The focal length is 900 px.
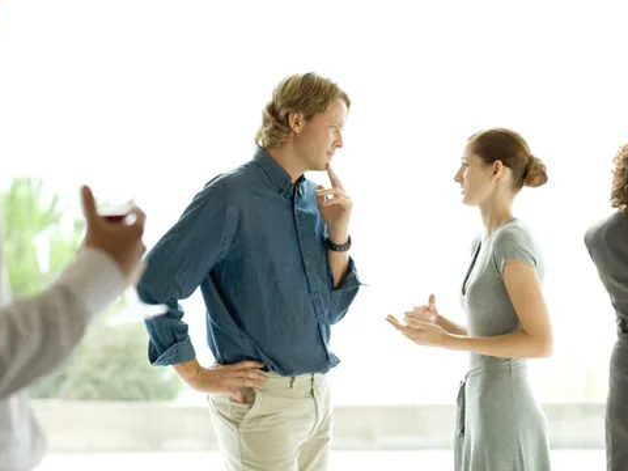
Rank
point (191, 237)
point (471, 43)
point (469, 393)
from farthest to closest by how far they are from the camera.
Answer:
point (471, 43) > point (469, 393) > point (191, 237)

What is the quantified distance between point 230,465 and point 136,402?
273 centimetres

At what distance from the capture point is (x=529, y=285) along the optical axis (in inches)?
93.6

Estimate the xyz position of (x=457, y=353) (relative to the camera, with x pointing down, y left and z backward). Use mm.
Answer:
(616, -745, -4687)

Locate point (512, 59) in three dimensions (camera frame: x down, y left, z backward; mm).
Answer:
(-850, -958, -4352)

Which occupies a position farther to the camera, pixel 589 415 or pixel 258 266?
pixel 589 415

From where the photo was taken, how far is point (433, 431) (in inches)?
183

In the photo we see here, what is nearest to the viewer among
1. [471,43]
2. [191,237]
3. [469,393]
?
[191,237]

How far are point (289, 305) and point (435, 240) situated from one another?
95.8 inches

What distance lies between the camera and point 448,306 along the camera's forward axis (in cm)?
454

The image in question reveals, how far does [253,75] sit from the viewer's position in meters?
4.41

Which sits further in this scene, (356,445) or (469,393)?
(356,445)

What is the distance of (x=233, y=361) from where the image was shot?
2225mm

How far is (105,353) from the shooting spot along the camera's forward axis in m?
4.80

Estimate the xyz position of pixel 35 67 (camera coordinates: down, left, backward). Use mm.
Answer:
(-833, 1377, -4489)

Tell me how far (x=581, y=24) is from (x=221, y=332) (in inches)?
113

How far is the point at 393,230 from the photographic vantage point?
4543 millimetres

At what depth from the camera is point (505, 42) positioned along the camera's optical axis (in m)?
4.35

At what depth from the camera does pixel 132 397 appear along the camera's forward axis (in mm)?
4836

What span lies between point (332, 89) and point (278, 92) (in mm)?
141

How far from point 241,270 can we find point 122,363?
9.24 ft

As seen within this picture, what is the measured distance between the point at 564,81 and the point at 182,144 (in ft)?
6.24

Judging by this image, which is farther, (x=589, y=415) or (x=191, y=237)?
(x=589, y=415)
